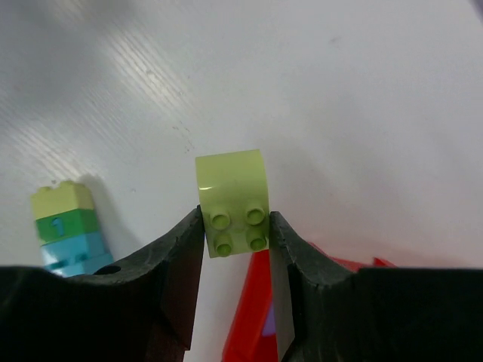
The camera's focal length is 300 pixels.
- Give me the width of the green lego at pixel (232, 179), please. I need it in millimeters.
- 32 mm.
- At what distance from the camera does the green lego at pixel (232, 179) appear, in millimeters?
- 140 mm.
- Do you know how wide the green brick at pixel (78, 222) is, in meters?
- 0.019 m.
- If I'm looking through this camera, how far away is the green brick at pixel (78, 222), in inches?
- 8.8 in.
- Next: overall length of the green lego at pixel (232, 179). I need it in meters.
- 0.050 m.
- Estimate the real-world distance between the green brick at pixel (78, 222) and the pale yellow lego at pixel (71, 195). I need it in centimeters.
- 2.1 cm.
